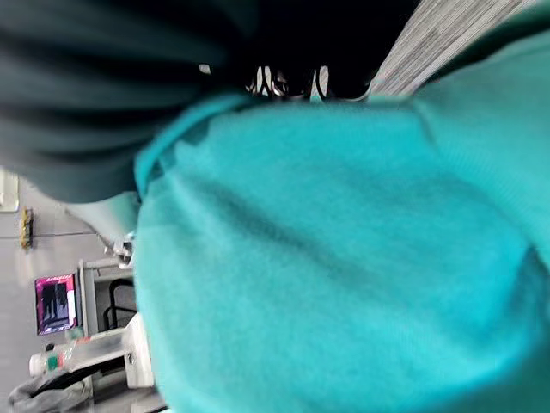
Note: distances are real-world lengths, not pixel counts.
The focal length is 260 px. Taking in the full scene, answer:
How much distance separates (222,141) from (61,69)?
0.033 m

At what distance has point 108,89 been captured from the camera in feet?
0.181

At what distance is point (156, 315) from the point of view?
67 mm

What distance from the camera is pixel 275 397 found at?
5.6 centimetres

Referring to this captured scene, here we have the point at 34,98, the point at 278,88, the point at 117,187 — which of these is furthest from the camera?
the point at 278,88

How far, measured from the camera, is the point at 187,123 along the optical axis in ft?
0.221

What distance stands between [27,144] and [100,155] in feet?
0.050

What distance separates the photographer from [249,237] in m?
0.060

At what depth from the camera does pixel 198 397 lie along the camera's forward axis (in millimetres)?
61

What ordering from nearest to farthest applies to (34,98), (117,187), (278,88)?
(34,98) < (117,187) < (278,88)

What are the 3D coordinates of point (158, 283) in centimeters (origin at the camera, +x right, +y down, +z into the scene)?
(-2.8, 1.7, 6.7)

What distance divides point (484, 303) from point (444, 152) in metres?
0.033

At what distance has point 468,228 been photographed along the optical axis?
0.054 meters

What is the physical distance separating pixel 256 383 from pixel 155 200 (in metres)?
0.051

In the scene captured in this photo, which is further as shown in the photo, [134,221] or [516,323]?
[134,221]

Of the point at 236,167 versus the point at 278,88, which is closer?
the point at 236,167

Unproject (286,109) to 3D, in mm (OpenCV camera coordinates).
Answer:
(4, -25, 60)

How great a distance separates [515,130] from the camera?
0.048 m

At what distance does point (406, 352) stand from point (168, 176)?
0.069m

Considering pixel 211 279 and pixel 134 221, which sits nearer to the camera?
pixel 211 279

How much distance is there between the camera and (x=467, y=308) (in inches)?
2.15

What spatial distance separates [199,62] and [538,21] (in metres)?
0.077

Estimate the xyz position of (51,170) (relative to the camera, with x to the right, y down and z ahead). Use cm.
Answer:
(-5.9, -1.3, 7.1)
